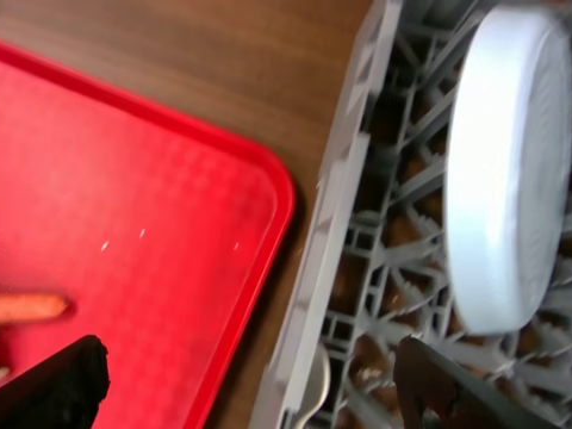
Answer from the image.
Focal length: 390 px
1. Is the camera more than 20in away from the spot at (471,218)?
no
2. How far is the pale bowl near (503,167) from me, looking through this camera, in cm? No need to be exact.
16cm
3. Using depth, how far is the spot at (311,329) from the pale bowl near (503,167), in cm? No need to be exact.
12cm
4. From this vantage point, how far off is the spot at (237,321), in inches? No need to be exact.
12in
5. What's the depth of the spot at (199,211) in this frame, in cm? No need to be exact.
32cm
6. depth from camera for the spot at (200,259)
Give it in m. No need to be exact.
0.31m
